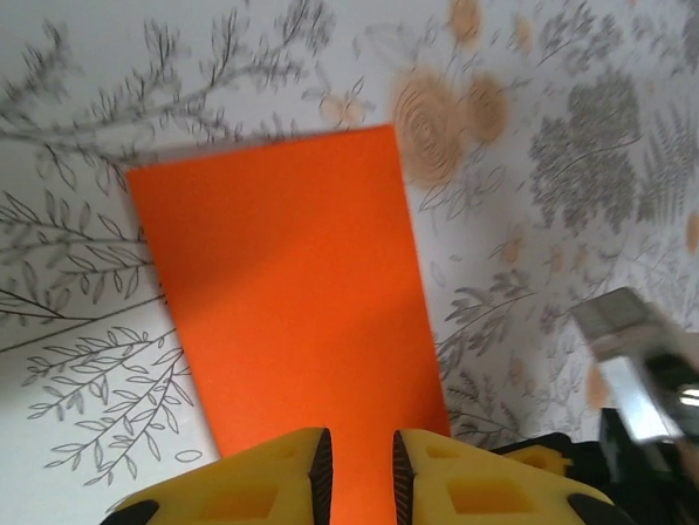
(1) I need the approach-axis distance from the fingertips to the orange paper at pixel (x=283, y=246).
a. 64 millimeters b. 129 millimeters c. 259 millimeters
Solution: a
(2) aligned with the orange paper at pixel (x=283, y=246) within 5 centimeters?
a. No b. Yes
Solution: b
